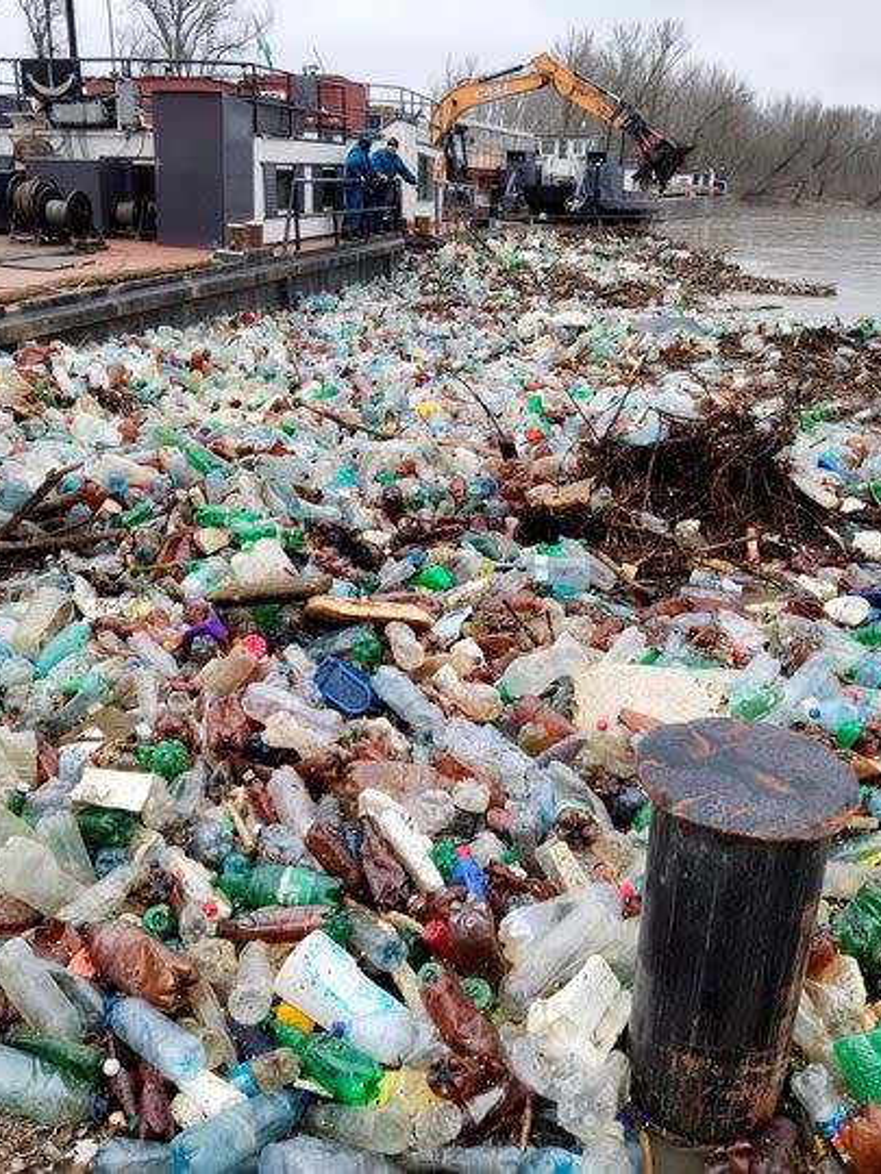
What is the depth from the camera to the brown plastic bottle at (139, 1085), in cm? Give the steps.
Opposite edges: (129, 1047), (142, 1138)
Actual size parallel to the image plane ≈ 17.2 cm
Apparent size = √((142 - 129)² + (1138 - 1047)²) = 92 px
Focal length ≈ 1050 px
Distance from the camera = focal length × actual size / apparent size = 1050 × 17.2 / 92 = 196.3 cm
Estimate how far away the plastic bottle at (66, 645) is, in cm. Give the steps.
Opposite edges: (34, 668), (90, 625)
Actual size parallel to the image plane ≈ 24.2 cm
Apparent size = √((90 - 34)² + (668 - 625)²) = 71 px
Distance from the camera = focal length × actual size / apparent size = 1050 × 24.2 / 71 = 357.9 cm
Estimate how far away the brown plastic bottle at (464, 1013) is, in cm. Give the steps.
Opposite edges: (428, 969), (498, 1062)
Actual size parallel to the image plane ≈ 23.1 cm
Apparent size = √((498 - 428)² + (1062 - 969)²) = 116 px
Distance from the camera = focal length × actual size / apparent size = 1050 × 23.1 / 116 = 209.1 cm
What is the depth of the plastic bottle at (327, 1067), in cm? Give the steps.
Opposite edges: (271, 1031), (379, 1092)
Actual size parallel to the image plane ≈ 23.3 cm
Apparent size = √((379 - 271)² + (1092 - 1031)²) = 124 px
Distance from the camera = focal length × actual size / apparent size = 1050 × 23.3 / 124 = 197.3 cm
